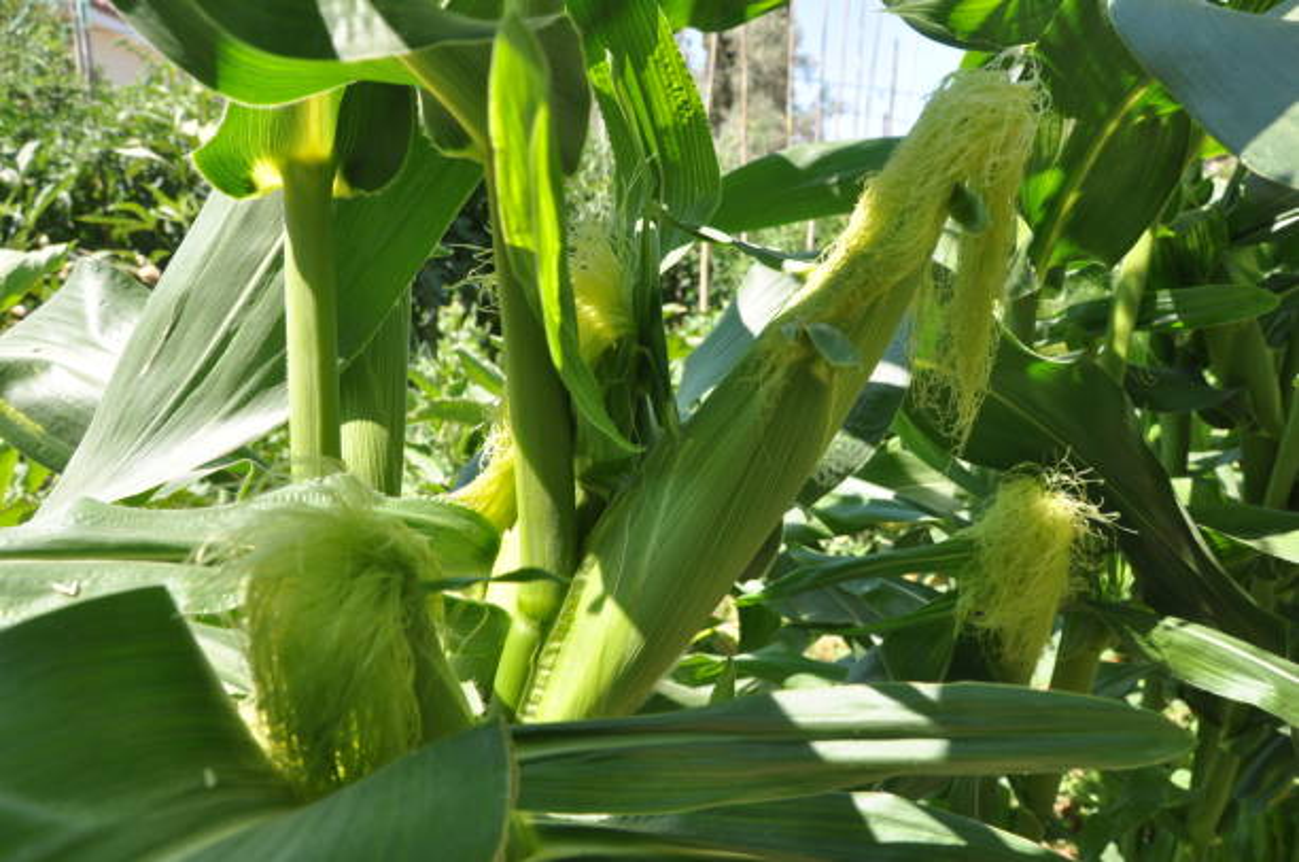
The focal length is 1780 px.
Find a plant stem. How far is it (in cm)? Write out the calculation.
Pixel: (531, 476)
Opposite edges: (489, 175), (514, 710)
Apparent size = √((514 - 489)² + (710 - 175)²) = 536 px
True size ≈ 18.0 cm
Distance from the camera = focal length × true size / apparent size = 1780 × 18.0 / 536 = 59.8 cm
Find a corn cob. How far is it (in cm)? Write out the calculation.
Pixel: (775, 415)
Opposite edges: (552, 714), (1011, 83)
Apparent size = √((1011 - 552)² + (714 - 83)²) = 780 px
True size ≈ 26.4 cm
Distance from the camera = focal length × true size / apparent size = 1780 × 26.4 / 780 = 60.2 cm
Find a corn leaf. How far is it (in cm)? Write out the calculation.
Pixel: (826, 748)
Opposite edges: (521, 767), (1176, 729)
Apparent size = √((1176 - 521)² + (767 - 729)²) = 656 px
True size ≈ 20.5 cm
Distance from the camera = focal length × true size / apparent size = 1780 × 20.5 / 656 = 55.6 cm
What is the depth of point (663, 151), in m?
0.721
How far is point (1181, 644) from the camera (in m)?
0.776
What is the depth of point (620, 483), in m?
0.618
